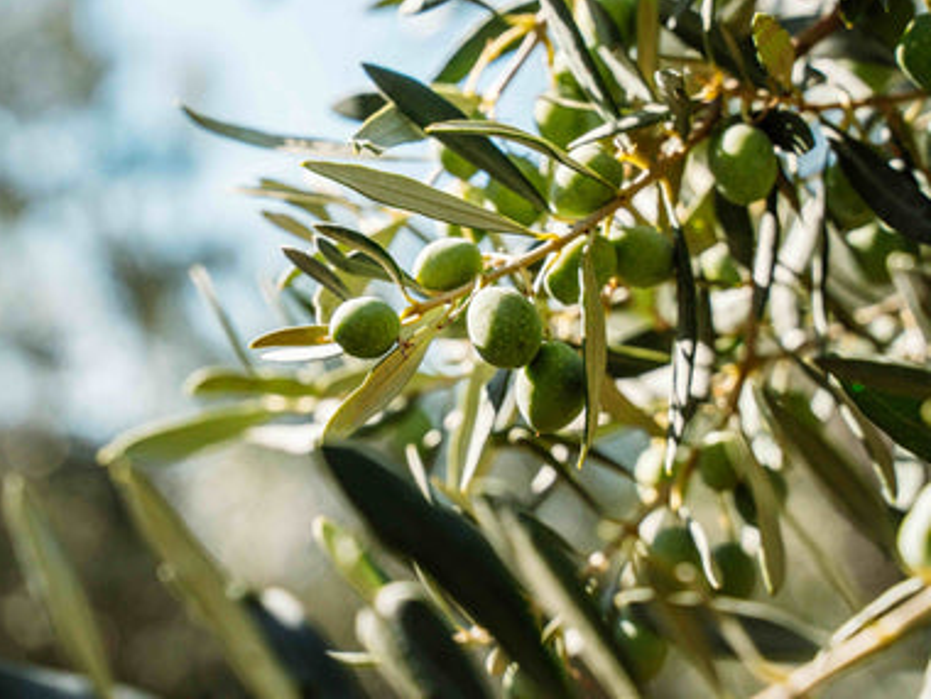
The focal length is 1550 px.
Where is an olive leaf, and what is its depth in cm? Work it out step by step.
Position in the image: (415, 197)
Opposite edges: (305, 163), (530, 234)
Span in pixels = √((530 - 305)² + (234 - 163)²) = 236 px
Actual span ≈ 5.4 cm
Distance = focal length · actual span / span in pixels = 1550 · 5.4 / 236 = 35.5 cm
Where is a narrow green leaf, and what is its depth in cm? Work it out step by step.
Position in the image: (591, 344)
Opposite edges: (581, 464), (591, 234)
Span in pixels = √((591 - 581)² + (464 - 234)²) = 230 px
Actual span ≈ 5.1 cm
Distance = focal length · actual span / span in pixels = 1550 · 5.1 / 230 = 34.4 cm
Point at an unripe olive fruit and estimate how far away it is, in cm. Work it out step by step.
Position in the image: (552, 388)
Opposite edges: (540, 430), (562, 344)
Span in pixels = √((562 - 540)² + (430 - 344)²) = 89 px
Actual span ≈ 2.0 cm
Distance = focal length · actual span / span in pixels = 1550 · 2.0 / 89 = 34.8 cm
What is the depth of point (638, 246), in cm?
36.9
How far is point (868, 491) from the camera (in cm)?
41.0
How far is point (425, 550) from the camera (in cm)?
34.7
